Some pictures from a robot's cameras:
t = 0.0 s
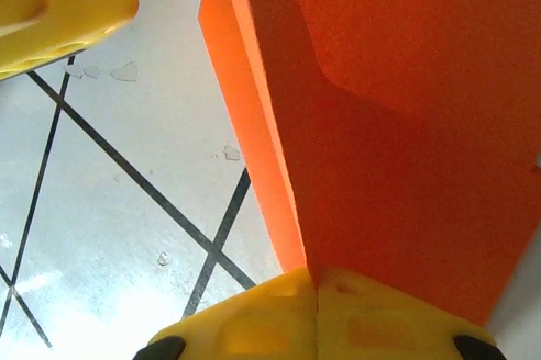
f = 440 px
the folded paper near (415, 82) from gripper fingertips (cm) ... 5.0
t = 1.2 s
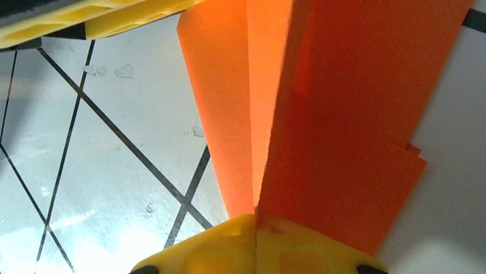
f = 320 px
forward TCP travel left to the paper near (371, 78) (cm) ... 1.3
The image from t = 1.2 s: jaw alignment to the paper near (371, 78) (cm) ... right: 3.1, up: 4.2
